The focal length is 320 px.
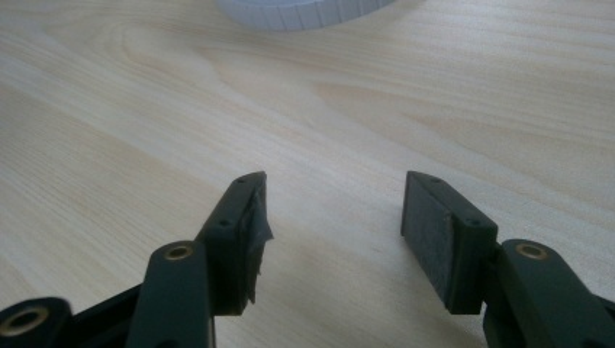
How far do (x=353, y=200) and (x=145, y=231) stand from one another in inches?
3.79

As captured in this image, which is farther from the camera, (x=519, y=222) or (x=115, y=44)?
(x=115, y=44)

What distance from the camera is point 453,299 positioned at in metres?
0.07

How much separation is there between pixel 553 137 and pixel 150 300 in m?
0.14

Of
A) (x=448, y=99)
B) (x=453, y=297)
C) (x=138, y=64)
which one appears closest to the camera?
(x=453, y=297)

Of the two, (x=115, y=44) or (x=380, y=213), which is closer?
(x=380, y=213)

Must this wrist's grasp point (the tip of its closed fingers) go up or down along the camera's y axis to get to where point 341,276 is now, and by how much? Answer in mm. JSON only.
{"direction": "down", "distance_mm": 31}

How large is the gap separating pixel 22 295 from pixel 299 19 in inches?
7.51

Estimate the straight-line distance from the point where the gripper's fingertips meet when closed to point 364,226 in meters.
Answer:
0.02

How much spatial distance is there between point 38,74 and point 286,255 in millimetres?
228

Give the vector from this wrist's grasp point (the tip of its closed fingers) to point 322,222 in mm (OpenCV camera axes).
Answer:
(-3, 13, 13)

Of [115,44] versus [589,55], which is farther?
[115,44]

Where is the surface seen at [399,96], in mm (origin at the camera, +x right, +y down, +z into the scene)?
(41, -34, 138)

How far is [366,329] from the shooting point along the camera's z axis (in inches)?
4.21

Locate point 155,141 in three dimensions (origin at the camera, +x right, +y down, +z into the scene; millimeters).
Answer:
(-80, -17, 166)

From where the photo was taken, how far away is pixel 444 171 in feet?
0.40

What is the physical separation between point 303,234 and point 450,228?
0.215 ft

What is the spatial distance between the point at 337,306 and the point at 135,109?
0.502ft

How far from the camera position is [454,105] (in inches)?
5.11

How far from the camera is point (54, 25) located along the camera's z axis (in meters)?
0.24

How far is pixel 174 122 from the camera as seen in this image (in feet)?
0.55

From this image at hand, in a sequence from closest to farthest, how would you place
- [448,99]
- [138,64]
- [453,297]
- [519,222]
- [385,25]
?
[453,297]
[519,222]
[448,99]
[385,25]
[138,64]

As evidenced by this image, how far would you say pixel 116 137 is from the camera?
175mm

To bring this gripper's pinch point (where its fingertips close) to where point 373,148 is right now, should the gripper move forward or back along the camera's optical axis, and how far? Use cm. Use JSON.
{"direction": "forward", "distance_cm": 2.0}

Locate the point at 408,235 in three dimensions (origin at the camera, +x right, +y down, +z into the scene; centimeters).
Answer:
(3.6, 2.2, 11.2)

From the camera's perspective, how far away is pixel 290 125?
0.483 feet

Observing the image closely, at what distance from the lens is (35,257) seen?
0.16 metres
